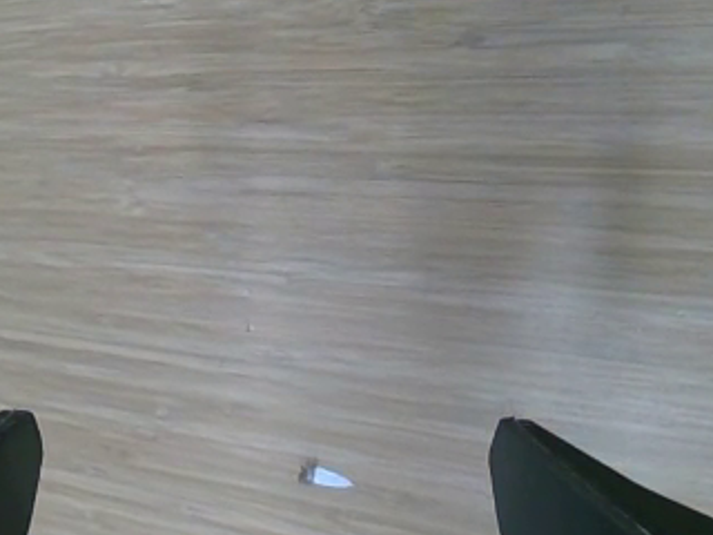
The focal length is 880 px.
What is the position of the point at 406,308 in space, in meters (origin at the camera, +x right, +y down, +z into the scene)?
(0.016, 0.014, 0.291)

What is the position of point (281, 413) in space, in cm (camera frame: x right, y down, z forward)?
(-2.8, 5.3, 31.6)

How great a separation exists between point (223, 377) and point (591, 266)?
138 millimetres

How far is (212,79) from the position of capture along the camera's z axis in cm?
30.3

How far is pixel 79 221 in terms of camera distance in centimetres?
33.5

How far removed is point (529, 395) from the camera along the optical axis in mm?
280

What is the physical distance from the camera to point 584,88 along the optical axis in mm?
259

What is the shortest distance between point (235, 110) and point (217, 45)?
23 millimetres

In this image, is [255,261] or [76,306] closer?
[255,261]

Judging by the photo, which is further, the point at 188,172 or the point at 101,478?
the point at 101,478

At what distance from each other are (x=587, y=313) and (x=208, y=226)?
133mm

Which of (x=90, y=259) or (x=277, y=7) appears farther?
(x=90, y=259)

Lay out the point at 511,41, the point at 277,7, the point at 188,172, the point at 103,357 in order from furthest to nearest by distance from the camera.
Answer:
1. the point at 103,357
2. the point at 188,172
3. the point at 277,7
4. the point at 511,41

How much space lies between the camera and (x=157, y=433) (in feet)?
1.111

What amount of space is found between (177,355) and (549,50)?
17.0 cm

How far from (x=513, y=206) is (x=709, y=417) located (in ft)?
0.275

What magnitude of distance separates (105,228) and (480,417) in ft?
0.516

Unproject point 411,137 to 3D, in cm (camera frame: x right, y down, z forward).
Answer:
(1.7, -4.1, 28.0)

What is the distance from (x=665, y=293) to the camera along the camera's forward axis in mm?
260

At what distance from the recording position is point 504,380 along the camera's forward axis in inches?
11.11

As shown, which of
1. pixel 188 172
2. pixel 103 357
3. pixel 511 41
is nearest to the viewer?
pixel 511 41

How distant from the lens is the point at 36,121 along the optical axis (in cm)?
33.5

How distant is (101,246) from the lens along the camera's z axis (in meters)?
0.333
